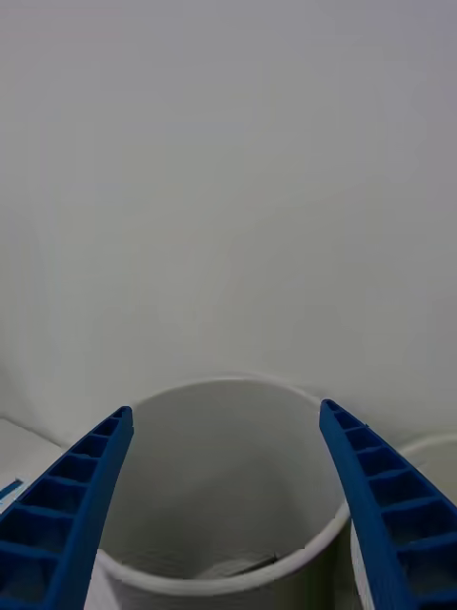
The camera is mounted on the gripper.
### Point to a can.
column 237, row 565

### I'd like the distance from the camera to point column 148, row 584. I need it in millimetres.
In camera coordinates, point column 148, row 584 has a depth of 187 mm.

